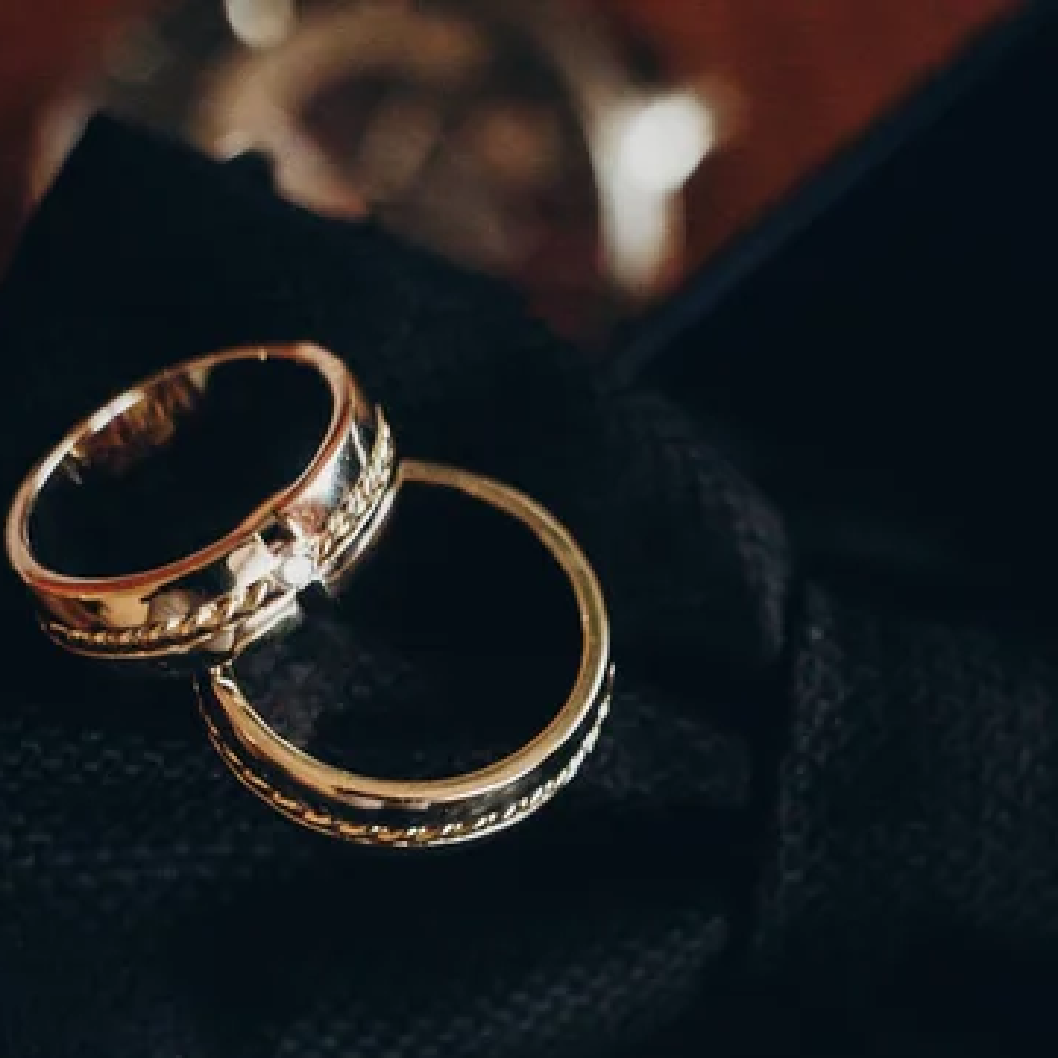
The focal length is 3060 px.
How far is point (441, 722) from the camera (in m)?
0.16
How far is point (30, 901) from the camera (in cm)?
15.6
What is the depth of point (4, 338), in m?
0.17
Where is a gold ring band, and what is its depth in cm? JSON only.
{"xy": [446, 795], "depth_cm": 15.4}
